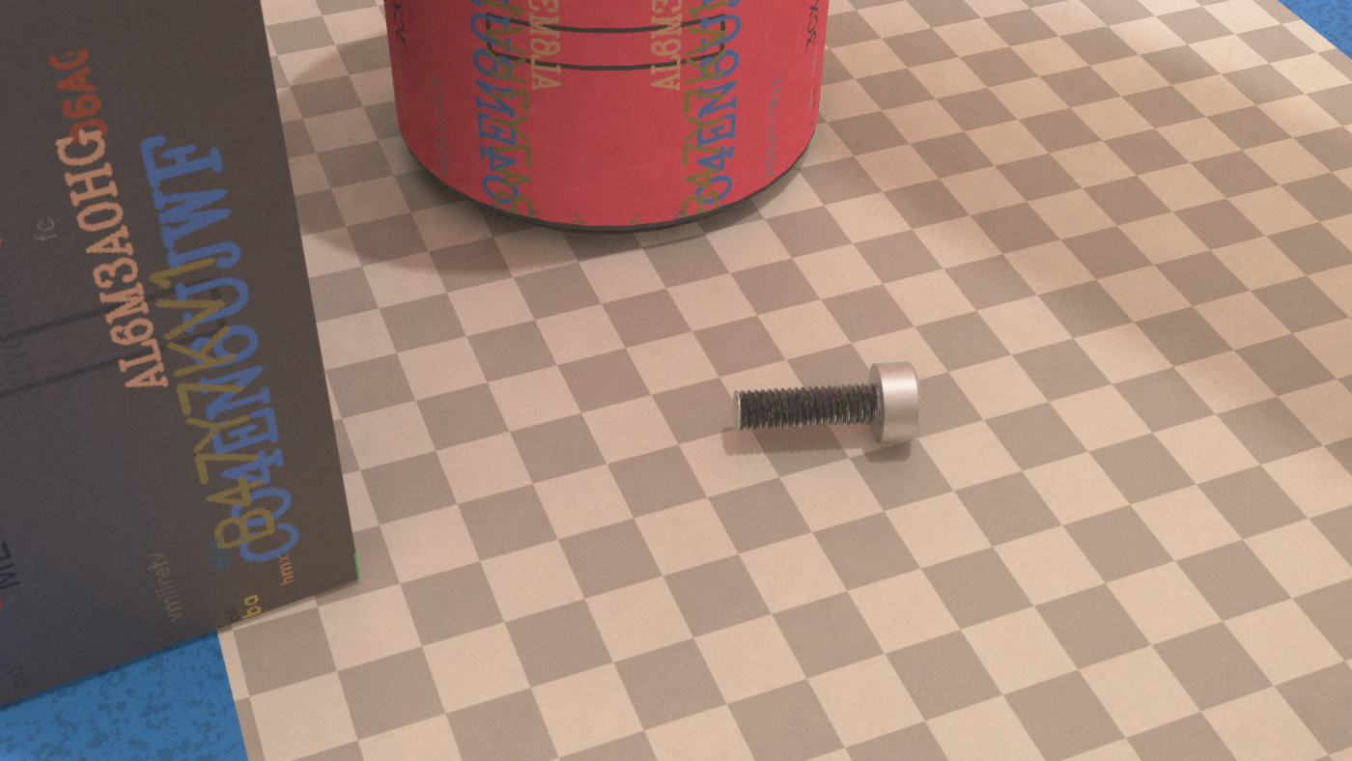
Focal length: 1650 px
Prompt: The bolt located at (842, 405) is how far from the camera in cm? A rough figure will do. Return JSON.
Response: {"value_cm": 23}

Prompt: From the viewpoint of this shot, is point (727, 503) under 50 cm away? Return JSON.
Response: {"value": true}

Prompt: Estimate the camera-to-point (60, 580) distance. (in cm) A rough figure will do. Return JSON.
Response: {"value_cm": 19}

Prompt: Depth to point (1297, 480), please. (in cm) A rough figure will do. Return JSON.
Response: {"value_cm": 23}

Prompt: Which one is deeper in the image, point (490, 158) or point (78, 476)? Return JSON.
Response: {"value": "point (490, 158)"}

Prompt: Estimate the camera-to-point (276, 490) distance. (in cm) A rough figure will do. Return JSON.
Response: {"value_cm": 20}

